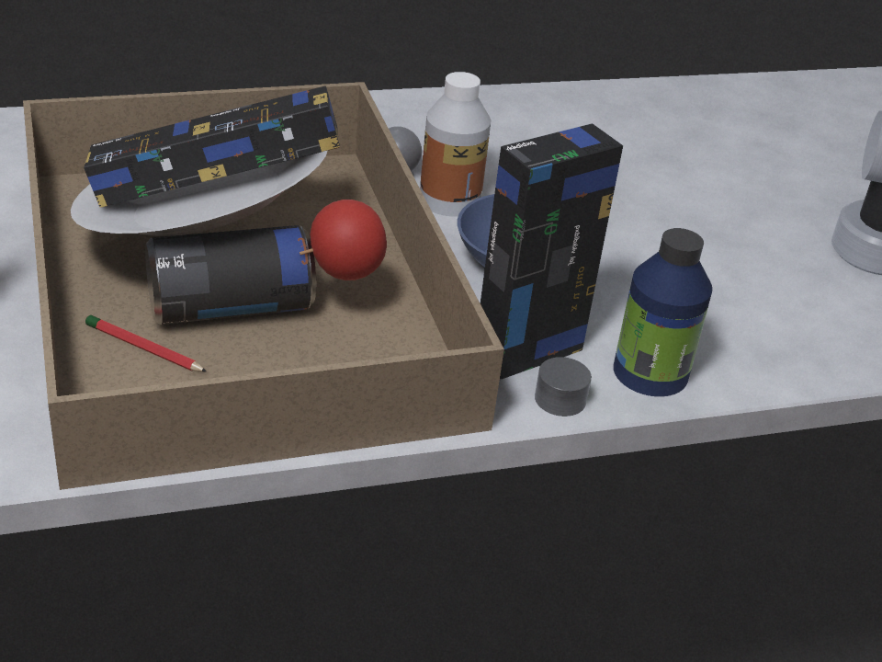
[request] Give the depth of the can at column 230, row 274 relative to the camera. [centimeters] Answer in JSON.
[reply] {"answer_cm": 93.9}
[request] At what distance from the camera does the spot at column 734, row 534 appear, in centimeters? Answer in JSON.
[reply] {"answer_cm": 177.1}
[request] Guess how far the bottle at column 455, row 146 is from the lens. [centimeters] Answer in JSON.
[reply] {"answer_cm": 108.9}
